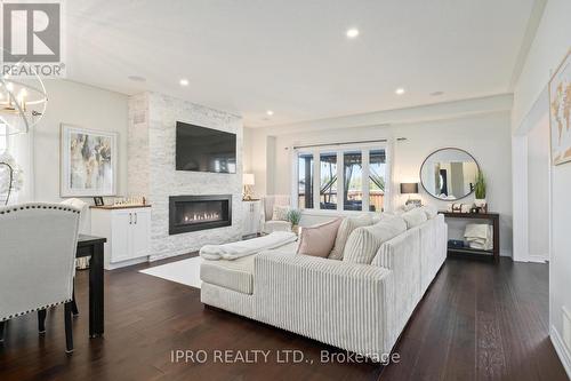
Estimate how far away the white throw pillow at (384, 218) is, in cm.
315.0
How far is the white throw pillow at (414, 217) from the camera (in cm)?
326.7
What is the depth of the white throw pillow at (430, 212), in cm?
406.2
